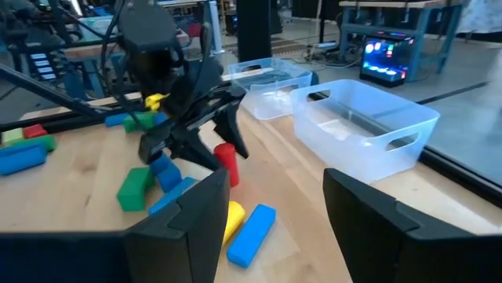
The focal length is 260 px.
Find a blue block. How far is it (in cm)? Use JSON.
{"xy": [248, 240], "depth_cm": 27.3}
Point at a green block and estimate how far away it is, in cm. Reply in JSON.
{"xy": [140, 181], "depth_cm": 35.4}
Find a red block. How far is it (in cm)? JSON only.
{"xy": [34, 130], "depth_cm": 53.6}
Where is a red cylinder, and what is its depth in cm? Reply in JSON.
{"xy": [223, 149], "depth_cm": 34.4}
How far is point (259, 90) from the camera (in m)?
0.529
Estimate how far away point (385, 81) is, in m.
3.149
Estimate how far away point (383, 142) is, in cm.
31.8
